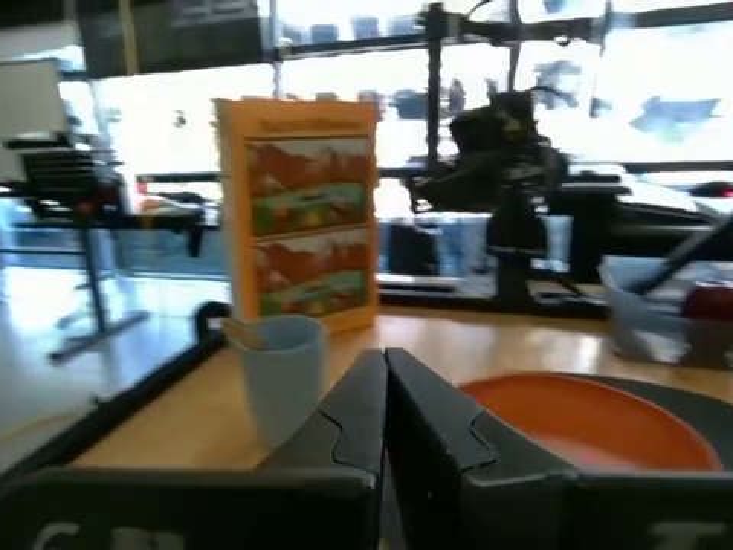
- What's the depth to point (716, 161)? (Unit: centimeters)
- 323.5 cm
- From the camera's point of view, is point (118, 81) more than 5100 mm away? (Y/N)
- N
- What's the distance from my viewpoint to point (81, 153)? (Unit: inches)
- 85.5 in
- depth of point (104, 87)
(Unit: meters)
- 3.858 m
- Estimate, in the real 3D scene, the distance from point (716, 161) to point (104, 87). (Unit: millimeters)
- 4436 mm
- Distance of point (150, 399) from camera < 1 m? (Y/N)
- Y
